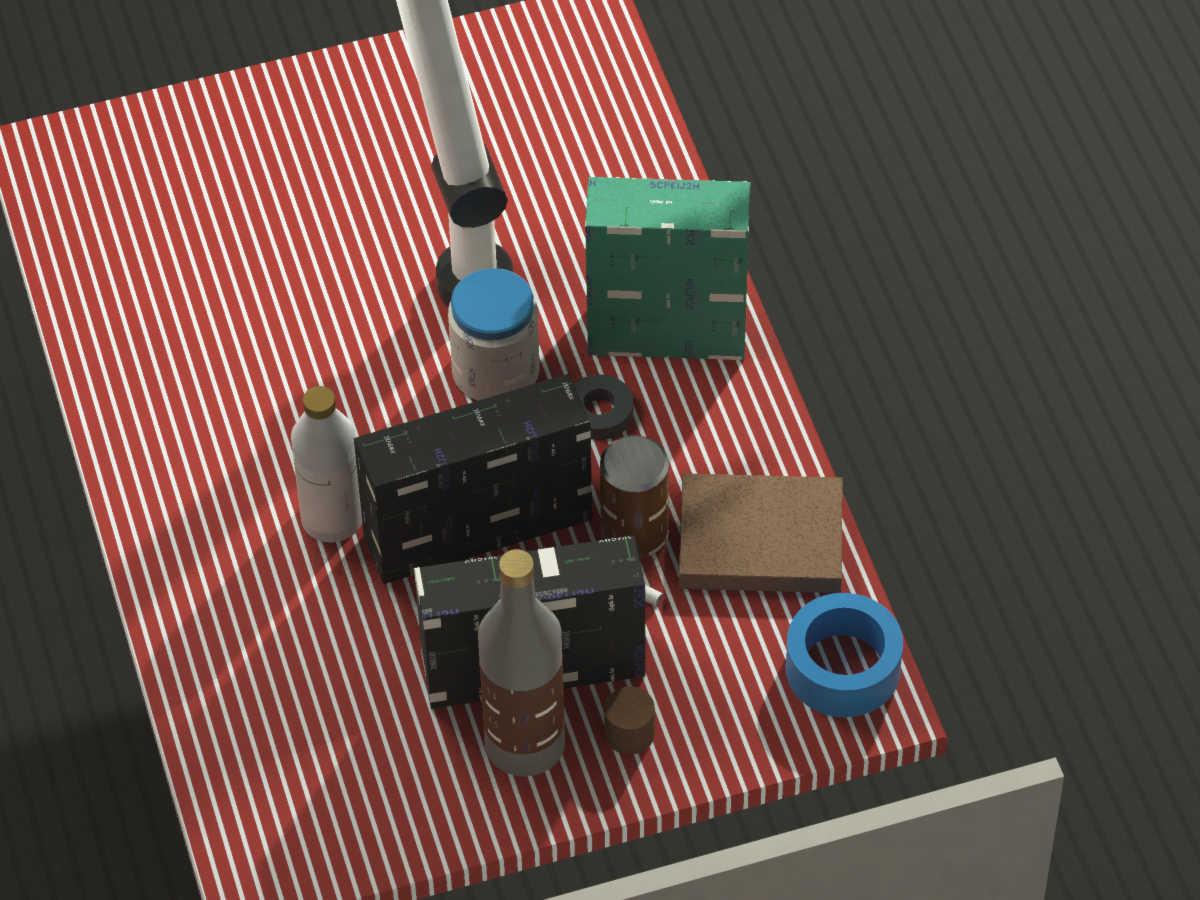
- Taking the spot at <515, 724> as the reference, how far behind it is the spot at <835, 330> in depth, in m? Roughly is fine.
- 1.3 metres, approximately.
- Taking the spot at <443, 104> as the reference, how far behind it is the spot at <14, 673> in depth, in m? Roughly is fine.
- 0.9 metres, approximately.
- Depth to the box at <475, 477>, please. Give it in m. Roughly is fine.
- Depth: 3.8 metres.
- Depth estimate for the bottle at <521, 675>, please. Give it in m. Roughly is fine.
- Approximately 3.6 metres.
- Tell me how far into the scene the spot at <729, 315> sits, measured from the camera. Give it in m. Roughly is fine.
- Estimated at 3.9 metres.
